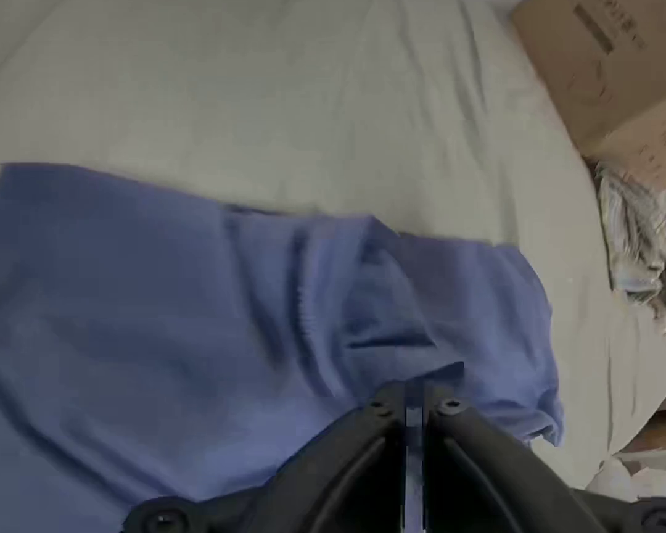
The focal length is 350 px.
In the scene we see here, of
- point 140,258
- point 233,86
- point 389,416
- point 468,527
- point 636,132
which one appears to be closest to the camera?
point 468,527

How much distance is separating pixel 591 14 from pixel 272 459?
1117mm

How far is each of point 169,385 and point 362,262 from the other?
12.9 cm

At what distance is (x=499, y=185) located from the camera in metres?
0.37

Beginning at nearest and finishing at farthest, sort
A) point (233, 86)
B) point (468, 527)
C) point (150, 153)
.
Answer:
point (468, 527)
point (150, 153)
point (233, 86)

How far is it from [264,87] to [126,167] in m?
0.12

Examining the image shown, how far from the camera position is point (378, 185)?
10.63 inches

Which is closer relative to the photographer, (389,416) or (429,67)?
(389,416)

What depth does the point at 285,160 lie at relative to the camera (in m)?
0.24

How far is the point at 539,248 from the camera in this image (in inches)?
14.59

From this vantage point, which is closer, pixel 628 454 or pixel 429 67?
pixel 429 67

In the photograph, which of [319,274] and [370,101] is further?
[370,101]

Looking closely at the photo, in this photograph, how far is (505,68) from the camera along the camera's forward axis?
1.856 feet

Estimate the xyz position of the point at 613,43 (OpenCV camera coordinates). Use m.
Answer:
(0.655, -0.551, 0.536)

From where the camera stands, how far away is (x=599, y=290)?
17.05 inches

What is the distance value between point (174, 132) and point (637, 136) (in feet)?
2.98

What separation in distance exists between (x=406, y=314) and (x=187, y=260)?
12.7 cm

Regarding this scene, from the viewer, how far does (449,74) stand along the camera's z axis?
1.342ft

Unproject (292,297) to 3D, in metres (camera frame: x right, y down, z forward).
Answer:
(-0.022, 0.017, 0.193)

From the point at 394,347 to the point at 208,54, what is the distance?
0.25 meters

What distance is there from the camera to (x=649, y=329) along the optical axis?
20.24 inches

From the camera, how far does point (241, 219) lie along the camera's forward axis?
20.0 cm

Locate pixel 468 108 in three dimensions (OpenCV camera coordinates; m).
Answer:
(0.169, -0.207, 0.398)
